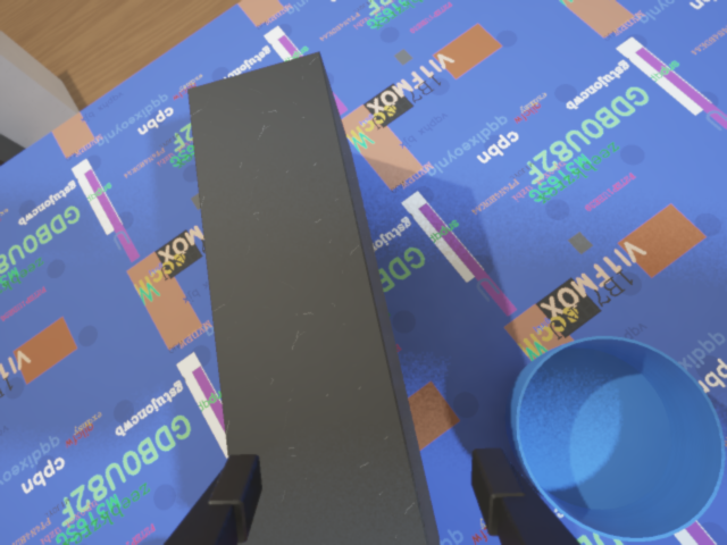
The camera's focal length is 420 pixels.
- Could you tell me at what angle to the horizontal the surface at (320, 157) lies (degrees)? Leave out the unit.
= 0
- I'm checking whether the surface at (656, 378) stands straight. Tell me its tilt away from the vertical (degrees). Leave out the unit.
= 4
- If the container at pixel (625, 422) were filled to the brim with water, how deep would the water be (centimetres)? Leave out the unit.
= 4
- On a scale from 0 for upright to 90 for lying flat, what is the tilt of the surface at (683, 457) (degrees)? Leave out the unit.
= 4
